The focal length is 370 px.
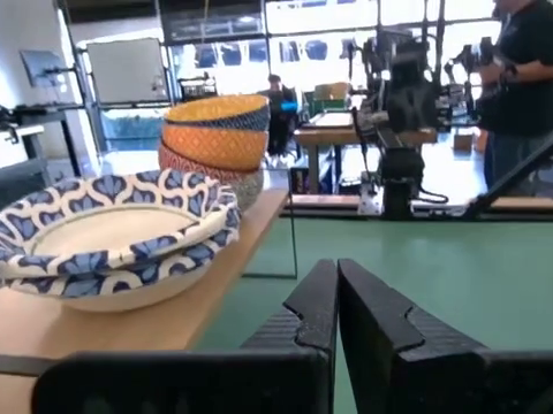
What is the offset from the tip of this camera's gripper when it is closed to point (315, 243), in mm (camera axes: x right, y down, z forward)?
(64, 55, 663)

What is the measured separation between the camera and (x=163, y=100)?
357.3 centimetres

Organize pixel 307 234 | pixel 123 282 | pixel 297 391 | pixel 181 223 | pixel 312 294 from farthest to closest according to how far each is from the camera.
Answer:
1. pixel 307 234
2. pixel 181 223
3. pixel 123 282
4. pixel 312 294
5. pixel 297 391

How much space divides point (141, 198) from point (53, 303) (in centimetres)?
12.6

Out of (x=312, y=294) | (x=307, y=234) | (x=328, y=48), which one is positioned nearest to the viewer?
(x=312, y=294)

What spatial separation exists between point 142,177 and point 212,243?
0.471 feet

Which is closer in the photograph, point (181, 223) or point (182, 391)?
point (182, 391)

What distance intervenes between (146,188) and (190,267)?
0.152 m

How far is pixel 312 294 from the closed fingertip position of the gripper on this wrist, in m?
0.031

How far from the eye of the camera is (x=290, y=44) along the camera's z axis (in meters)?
3.492

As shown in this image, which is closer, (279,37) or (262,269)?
(262,269)

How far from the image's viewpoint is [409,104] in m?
0.557

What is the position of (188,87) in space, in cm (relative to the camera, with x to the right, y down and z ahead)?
(-83.5, -113.6, 361.4)

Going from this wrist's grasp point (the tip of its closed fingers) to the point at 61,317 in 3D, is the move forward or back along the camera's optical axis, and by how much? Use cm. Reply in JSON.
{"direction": "forward", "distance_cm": 15.9}

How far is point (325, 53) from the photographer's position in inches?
136.70

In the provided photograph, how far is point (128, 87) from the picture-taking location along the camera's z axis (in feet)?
11.451

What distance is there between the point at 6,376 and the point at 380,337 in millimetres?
238

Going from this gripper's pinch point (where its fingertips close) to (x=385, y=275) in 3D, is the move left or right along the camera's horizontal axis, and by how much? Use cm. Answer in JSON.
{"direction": "right", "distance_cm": 16.8}

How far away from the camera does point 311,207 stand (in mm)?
938

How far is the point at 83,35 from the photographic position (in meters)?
3.633

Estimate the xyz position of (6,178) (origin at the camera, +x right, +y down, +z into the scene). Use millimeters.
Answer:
(-2068, -216, 2972)

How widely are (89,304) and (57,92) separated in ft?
10.556

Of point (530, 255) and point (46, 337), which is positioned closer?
point (46, 337)

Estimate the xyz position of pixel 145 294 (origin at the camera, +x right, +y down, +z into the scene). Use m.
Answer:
(-0.093, 0.063, 0.272)

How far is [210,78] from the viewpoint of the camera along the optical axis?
11.858 ft

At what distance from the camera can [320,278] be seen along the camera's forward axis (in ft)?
0.291

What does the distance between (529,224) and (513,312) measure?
1.160ft
